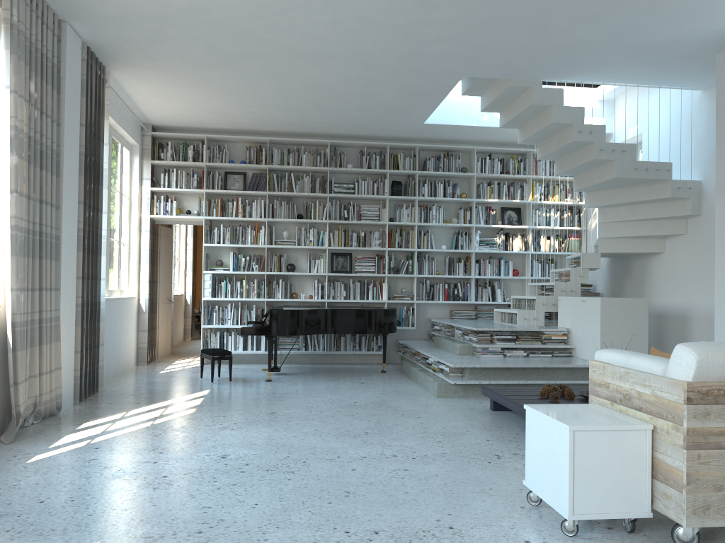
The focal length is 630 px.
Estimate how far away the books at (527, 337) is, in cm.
709.4
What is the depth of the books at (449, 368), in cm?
646.8
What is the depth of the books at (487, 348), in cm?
691.4
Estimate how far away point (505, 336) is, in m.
7.035
